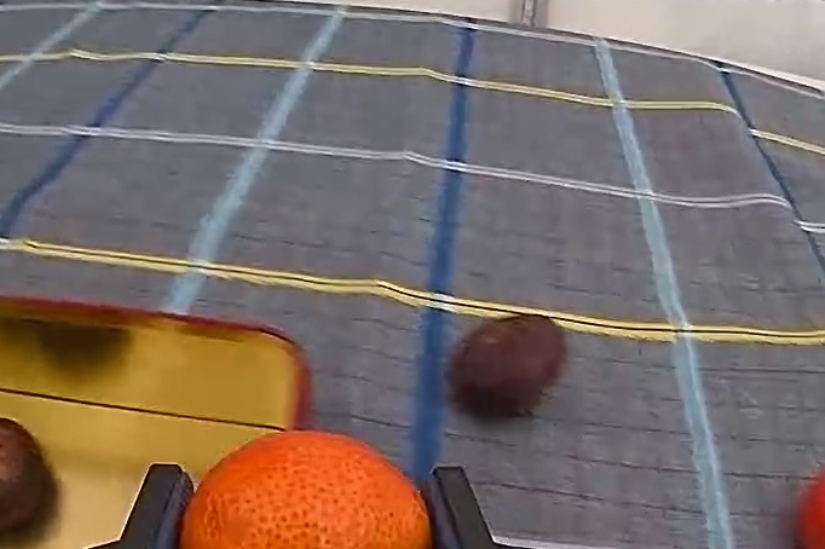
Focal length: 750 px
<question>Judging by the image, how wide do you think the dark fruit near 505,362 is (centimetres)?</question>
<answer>My estimate is 3.9 cm.</answer>
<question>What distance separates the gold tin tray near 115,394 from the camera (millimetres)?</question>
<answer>Estimated at 251 mm.</answer>
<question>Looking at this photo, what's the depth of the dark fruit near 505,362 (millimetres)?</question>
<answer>Depth: 243 mm.</answer>
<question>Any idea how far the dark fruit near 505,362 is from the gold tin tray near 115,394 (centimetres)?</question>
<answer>It's about 13.3 cm.</answer>
